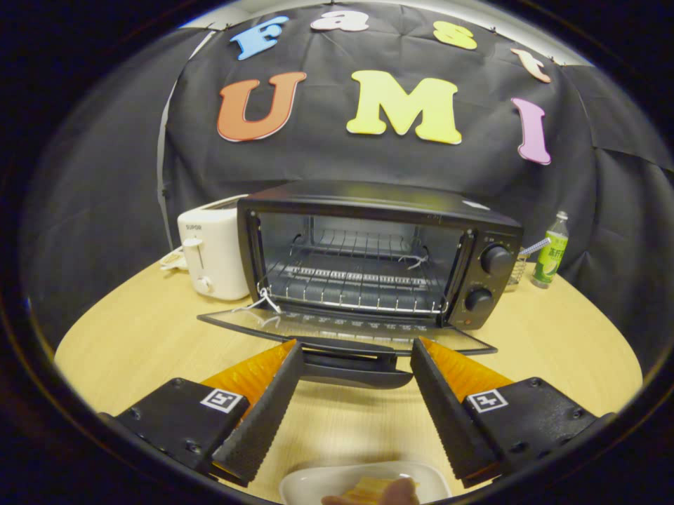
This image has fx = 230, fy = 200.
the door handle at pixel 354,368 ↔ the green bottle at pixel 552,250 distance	487 mm
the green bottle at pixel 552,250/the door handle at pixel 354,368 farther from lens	The green bottle
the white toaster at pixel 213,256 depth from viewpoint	294 mm
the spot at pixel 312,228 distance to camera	446 mm
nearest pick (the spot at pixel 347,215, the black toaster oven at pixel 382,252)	The spot at pixel 347,215
